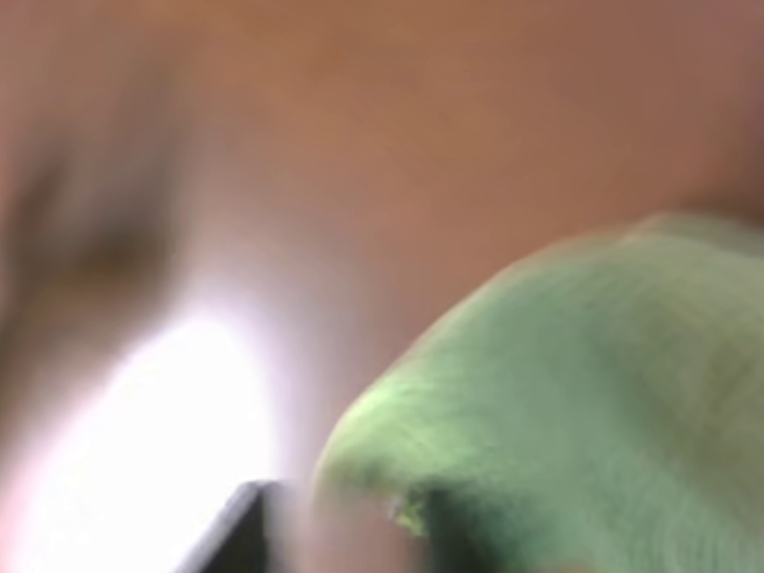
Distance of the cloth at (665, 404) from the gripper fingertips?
272 millimeters.
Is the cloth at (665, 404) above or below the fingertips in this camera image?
Above.
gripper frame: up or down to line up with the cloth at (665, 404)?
Down.
